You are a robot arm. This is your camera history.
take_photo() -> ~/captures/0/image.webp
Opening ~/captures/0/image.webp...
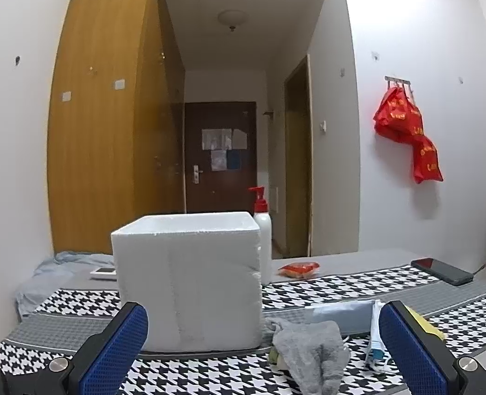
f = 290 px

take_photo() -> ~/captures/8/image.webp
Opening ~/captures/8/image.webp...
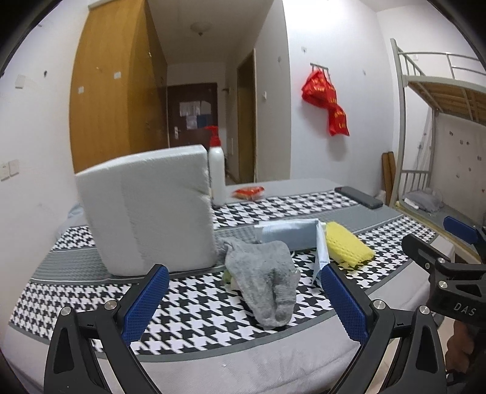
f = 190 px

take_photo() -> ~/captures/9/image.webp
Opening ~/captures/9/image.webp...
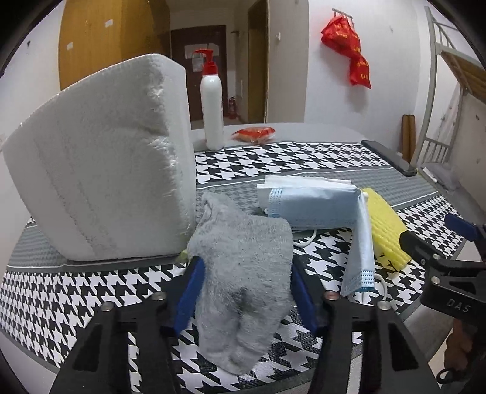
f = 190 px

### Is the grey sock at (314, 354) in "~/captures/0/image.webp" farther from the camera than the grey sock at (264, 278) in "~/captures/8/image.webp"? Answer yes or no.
yes

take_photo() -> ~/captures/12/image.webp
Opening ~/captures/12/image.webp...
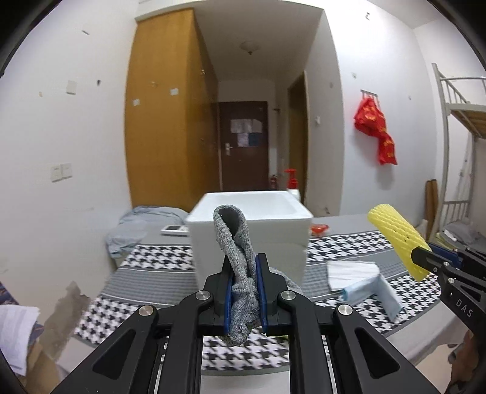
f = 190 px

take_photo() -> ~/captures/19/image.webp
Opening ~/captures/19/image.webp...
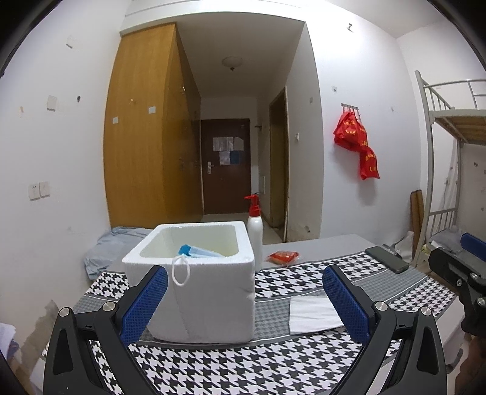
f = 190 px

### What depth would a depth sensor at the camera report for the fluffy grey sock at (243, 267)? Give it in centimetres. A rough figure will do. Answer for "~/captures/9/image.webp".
about 11 cm

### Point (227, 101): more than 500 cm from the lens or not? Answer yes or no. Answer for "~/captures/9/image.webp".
no

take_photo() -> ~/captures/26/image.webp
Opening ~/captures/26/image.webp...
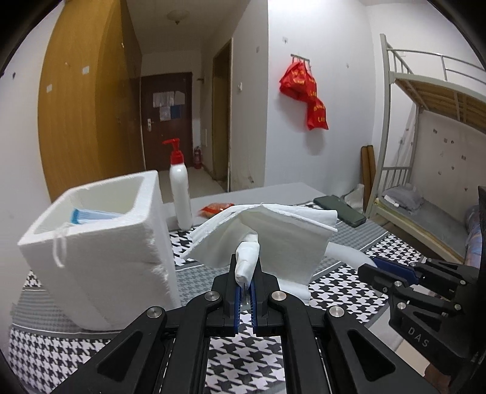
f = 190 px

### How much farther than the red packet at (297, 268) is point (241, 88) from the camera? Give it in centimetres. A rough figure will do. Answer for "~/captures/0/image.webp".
about 340 cm

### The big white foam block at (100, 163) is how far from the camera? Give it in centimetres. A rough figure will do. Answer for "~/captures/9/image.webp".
about 9 cm

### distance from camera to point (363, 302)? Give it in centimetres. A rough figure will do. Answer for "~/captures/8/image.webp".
about 7 cm

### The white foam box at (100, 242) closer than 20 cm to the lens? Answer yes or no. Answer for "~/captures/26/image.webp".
yes

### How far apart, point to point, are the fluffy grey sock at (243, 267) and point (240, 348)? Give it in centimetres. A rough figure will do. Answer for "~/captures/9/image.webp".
about 5 cm

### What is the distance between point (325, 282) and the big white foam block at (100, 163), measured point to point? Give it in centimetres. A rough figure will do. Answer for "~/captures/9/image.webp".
about 19 cm

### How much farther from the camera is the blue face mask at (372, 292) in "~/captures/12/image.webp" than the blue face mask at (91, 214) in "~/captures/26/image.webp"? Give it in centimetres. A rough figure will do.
12 cm

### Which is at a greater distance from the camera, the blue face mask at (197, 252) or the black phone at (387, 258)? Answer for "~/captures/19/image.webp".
the black phone

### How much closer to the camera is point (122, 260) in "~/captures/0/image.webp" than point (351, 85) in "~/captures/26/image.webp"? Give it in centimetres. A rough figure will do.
109 cm

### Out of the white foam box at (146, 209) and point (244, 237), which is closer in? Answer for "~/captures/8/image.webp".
the white foam box at (146, 209)

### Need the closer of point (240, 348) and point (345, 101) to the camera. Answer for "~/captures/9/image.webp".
point (240, 348)

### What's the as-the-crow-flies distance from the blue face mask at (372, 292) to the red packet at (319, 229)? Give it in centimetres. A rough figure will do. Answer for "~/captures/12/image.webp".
about 28 cm

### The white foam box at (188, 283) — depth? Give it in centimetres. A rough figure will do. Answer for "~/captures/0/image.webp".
about 32 cm

